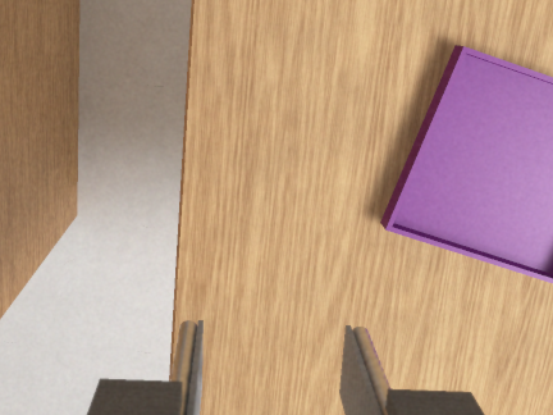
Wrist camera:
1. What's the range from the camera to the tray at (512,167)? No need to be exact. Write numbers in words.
sixteen inches
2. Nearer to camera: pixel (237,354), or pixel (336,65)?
pixel (336,65)
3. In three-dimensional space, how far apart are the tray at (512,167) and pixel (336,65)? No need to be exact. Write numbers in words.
five inches
